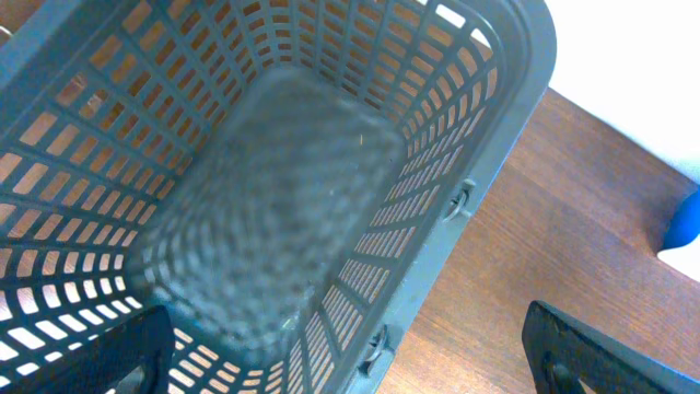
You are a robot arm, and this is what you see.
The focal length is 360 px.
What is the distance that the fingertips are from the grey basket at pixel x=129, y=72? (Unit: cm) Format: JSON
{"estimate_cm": 30.5}
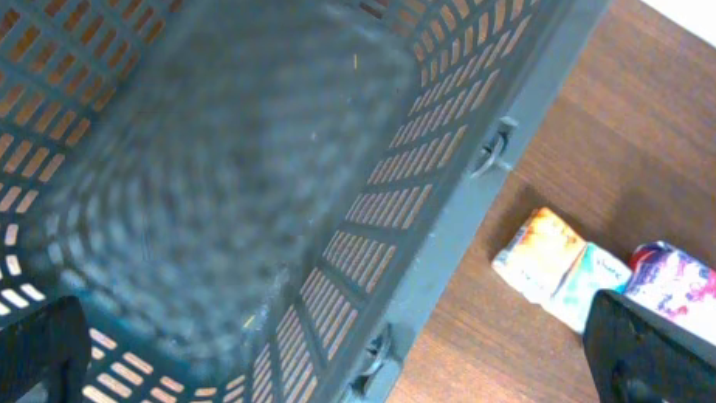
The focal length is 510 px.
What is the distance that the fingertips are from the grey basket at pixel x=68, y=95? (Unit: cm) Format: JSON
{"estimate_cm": 38.1}
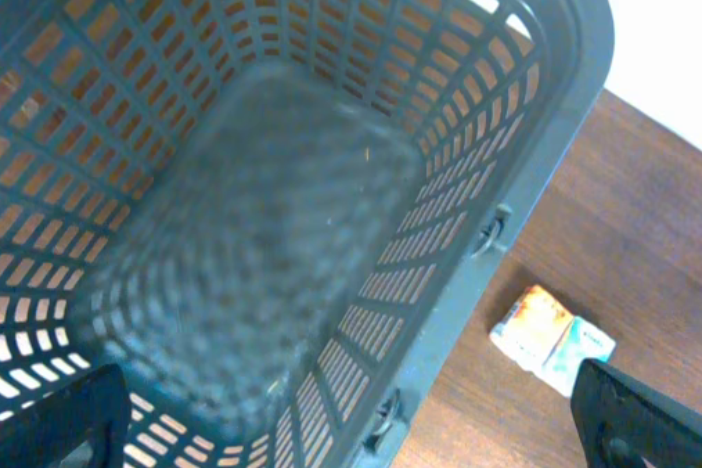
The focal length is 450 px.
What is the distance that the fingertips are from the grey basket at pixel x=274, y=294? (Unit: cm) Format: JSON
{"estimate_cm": 37.5}
